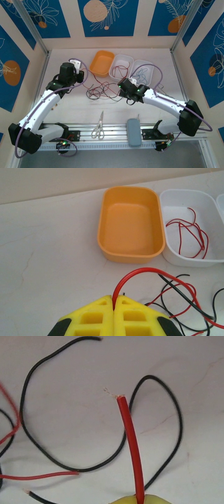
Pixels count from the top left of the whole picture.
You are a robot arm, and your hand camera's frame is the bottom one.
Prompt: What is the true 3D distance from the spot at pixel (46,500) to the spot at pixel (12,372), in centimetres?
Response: 13.9 cm

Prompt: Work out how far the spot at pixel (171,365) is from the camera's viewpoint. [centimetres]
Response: 20.4 cm

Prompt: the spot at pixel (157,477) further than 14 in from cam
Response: No

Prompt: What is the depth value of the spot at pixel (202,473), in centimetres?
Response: 18.8 cm

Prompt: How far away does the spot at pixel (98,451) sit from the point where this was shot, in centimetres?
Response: 22.6 cm

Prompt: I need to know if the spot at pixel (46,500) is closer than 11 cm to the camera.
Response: No

